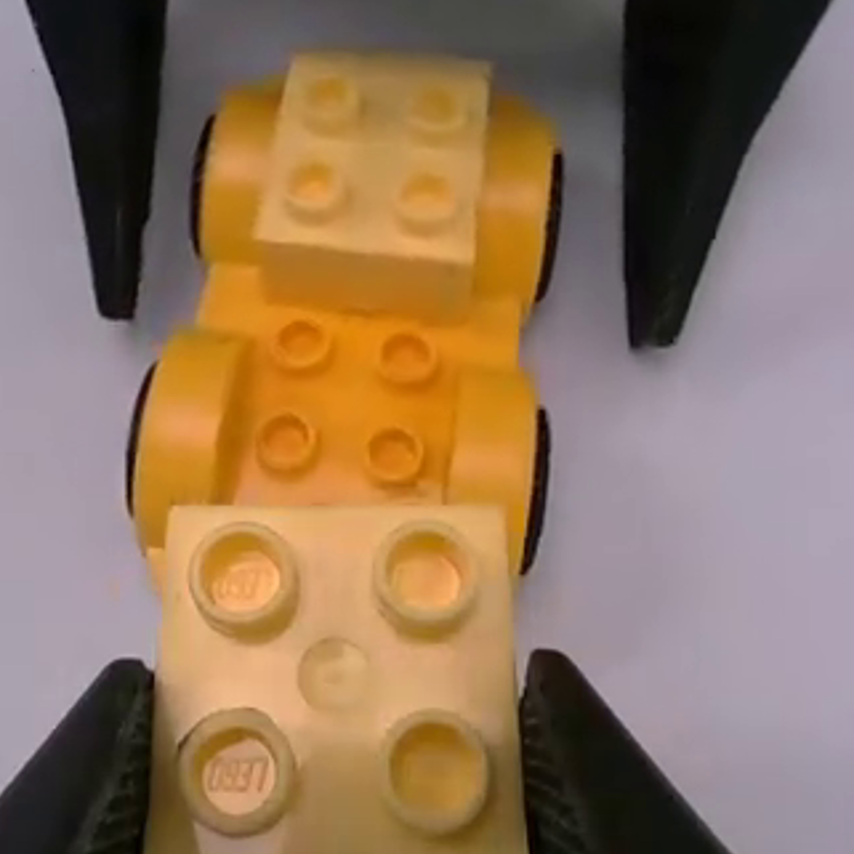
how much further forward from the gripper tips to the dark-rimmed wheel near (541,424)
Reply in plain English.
Counting only the direction the gripper points, the dark-rimmed wheel near (541,424) is ahead of the jaw tips by 6.3 cm.
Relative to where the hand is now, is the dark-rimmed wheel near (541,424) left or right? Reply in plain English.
From the hand's current position, the dark-rimmed wheel near (541,424) is to the right.
